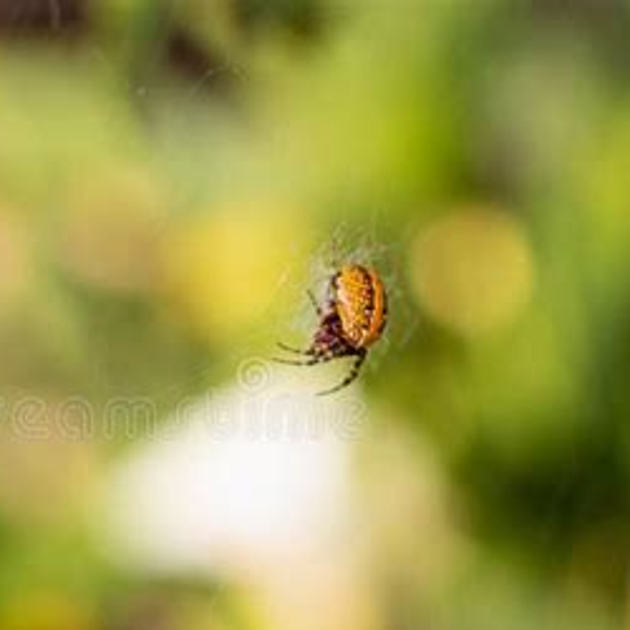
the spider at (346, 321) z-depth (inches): 12.7
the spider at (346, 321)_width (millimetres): 9
